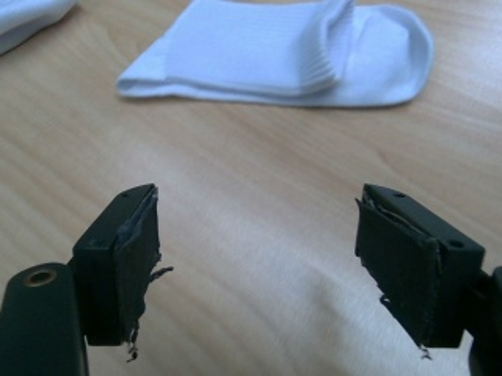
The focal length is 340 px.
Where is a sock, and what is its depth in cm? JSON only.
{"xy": [327, 54], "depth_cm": 18.1}
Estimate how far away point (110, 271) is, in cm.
6.6
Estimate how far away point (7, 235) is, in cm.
17.6
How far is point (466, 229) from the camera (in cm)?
15.0
